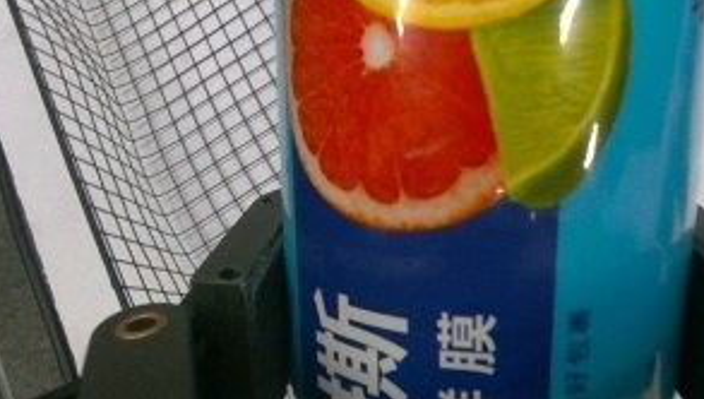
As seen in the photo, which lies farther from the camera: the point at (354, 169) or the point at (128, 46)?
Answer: point at (128, 46)
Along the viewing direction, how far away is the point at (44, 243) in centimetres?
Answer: 33.2
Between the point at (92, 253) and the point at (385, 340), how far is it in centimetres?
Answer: 30.0
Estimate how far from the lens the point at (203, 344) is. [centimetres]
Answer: 7.4
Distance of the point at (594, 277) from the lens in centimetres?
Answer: 5.9
